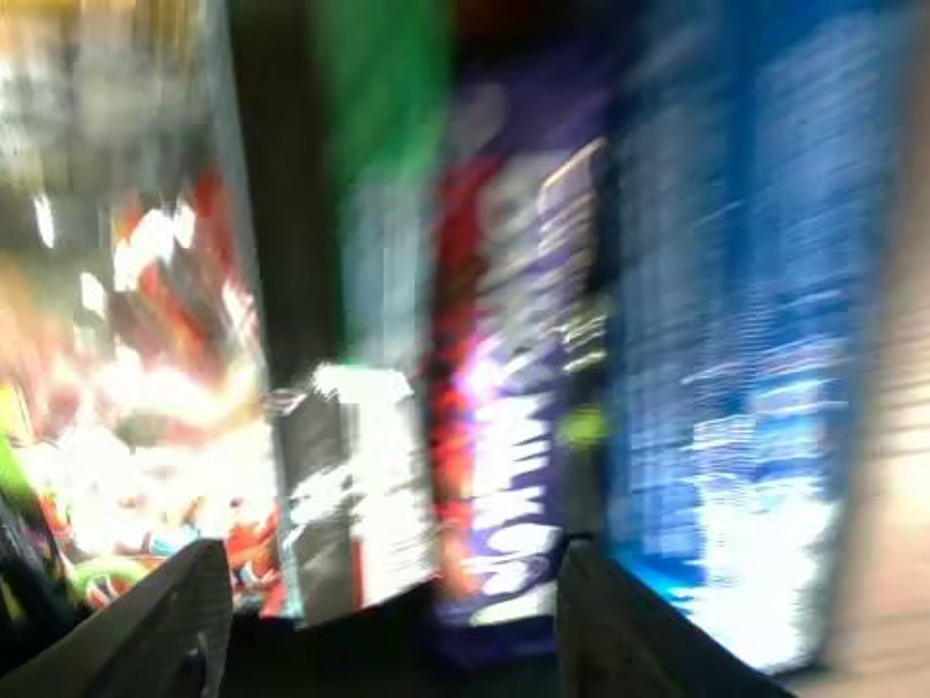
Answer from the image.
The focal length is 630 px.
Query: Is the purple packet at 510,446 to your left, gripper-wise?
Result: No.
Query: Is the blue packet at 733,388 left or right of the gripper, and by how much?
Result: Right: 6.4 centimeters.
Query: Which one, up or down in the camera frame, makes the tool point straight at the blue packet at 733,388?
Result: Up.
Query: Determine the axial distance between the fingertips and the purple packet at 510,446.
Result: Roughly 3.3 centimeters.
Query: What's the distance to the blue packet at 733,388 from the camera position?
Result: Roughly 11.4 centimeters.
